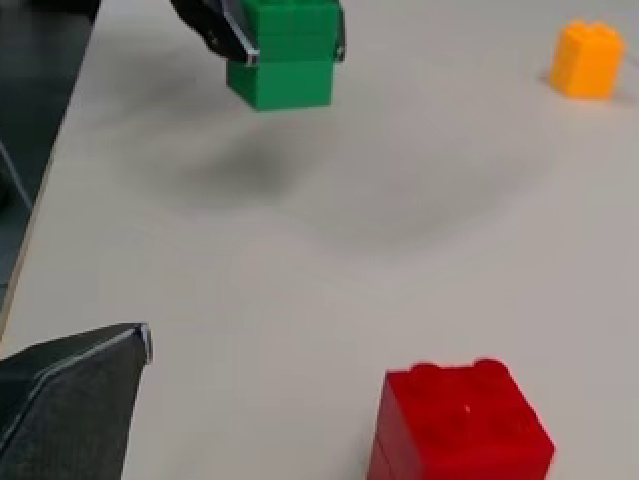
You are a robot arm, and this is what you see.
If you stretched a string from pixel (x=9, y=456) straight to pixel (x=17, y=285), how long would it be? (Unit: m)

0.208

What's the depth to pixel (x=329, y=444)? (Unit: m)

0.211

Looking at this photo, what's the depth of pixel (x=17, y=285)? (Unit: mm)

262

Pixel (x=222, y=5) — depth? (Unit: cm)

28.6

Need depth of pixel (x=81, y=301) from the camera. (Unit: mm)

258

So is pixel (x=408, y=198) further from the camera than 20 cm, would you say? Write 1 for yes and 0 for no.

1

